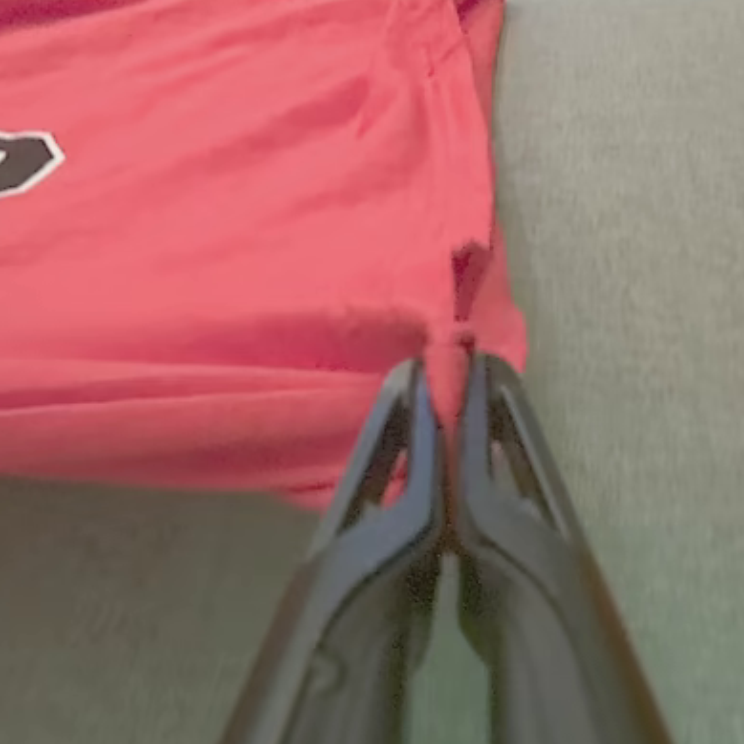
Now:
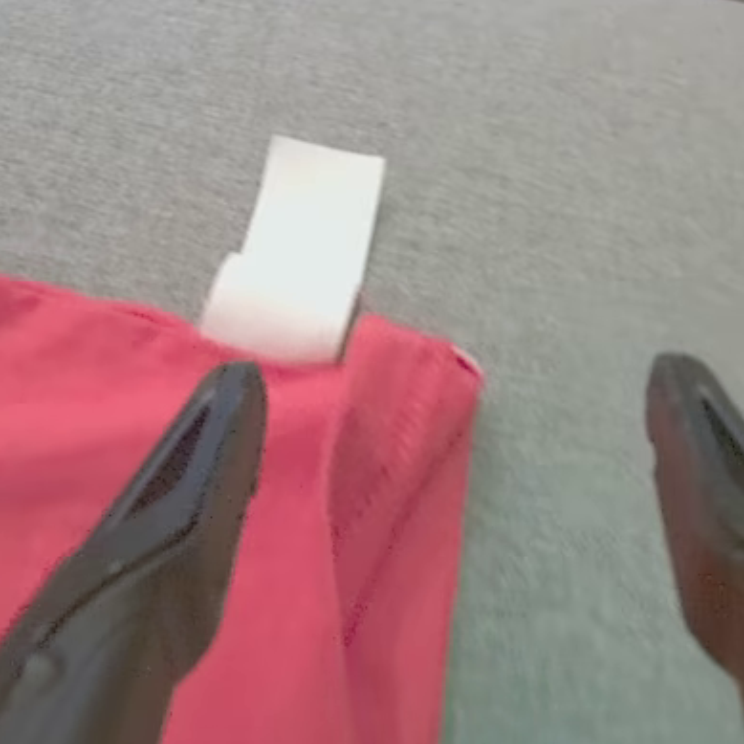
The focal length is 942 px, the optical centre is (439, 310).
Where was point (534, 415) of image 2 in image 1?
[589, 152]
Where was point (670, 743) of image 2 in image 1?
[696, 282]
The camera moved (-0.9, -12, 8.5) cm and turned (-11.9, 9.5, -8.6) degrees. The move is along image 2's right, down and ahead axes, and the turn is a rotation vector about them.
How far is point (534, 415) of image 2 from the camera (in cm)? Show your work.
In image 1: (589, 152)
Lens distortion: small
Corrected for the turn = (589, 152) rotated by (11.9, -9.5, 8.6) degrees = (473, -41)
Parallax in y = -41 − 415 = -456 px
Pixels from centre = -41 − 310 = -351 px
Depth = (focal length × move down − pixels from centre × move ahead) ÷ parallax = (942 × (-12) − (-351) × 8.5) ÷ (-456) = (-11304 − (-2983.5)) ÷ (-456) = -8320.5 ÷ (-456) = 18.2 cm
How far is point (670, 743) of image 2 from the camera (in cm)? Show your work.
In image 1: (696, 282)
Lens distortion: small
Corrected for the turn = (696, 282) rotated by (11.9, -9.5, 8.6) degrees = (554, 114)
Parallax in y = 114 − 743 = -629 px
Pixels from centre = 114 − 310 = -196 px
Depth = (focal length × move down − pixels from centre × move ahead) ÷ parallax = (942 × (-12) − (-196) × 8.5) ÷ (-629) = (-11304 − (-1666)) ÷ (-629) = -9638 ÷ (-629) = 15.3 cm
